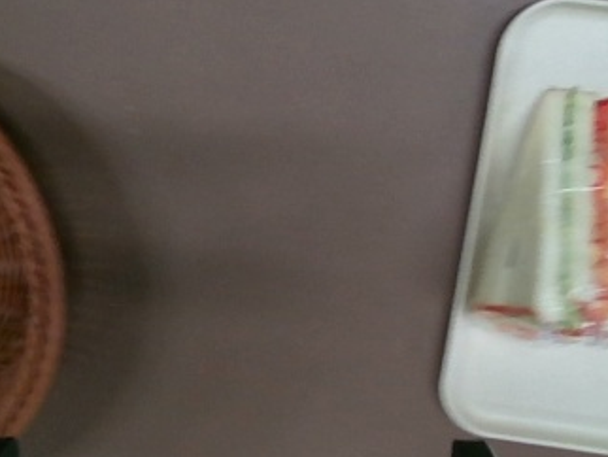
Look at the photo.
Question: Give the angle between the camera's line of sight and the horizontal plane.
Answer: ~76 degrees

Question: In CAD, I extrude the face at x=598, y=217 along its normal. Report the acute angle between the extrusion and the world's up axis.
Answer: ~27 degrees

